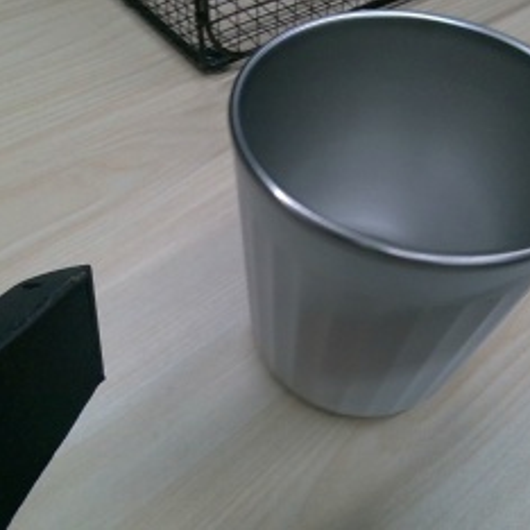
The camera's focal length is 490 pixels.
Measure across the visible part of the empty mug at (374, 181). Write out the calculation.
True size: about 8.5 cm
Opposite edges: (247, 63), (510, 308)
Size in pixels = sqrt((510 - 247)^2 + (308 - 63)^2) = 359 px
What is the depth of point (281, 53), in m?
0.13
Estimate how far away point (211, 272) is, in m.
0.20
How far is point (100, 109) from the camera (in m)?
0.26
